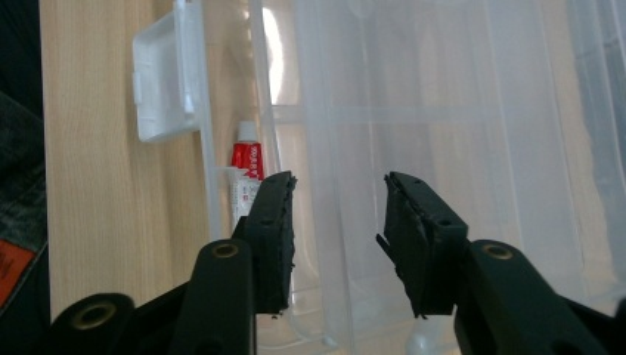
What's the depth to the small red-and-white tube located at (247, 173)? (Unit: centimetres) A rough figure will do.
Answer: 25 centimetres or so.
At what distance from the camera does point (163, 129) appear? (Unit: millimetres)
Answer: 184 millimetres, roughly.
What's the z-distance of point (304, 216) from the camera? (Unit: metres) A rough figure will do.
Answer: Looks like 0.29 metres.
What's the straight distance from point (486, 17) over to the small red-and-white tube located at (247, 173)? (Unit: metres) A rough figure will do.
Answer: Around 0.30 metres, point to point.
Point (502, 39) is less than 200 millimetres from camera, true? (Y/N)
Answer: N.
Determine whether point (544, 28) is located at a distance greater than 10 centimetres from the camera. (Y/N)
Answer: Y.
